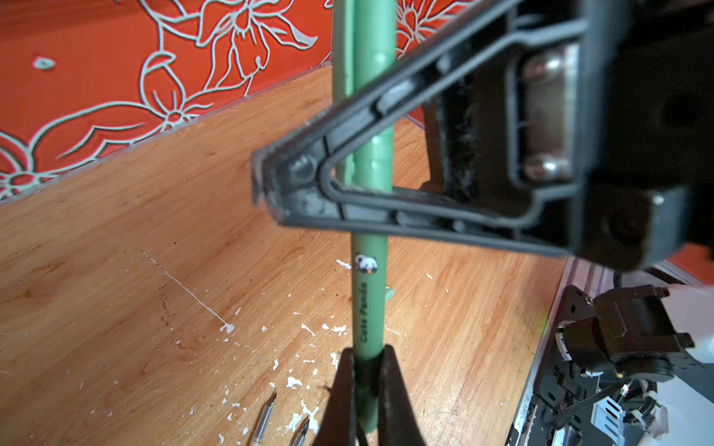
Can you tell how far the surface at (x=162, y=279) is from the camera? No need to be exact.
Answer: 36 cm
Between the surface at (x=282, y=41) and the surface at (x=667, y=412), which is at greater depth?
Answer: the surface at (x=282, y=41)
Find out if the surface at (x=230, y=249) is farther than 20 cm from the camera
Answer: yes
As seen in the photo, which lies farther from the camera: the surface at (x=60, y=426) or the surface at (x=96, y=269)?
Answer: the surface at (x=96, y=269)
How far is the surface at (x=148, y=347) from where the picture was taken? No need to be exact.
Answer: 32 cm
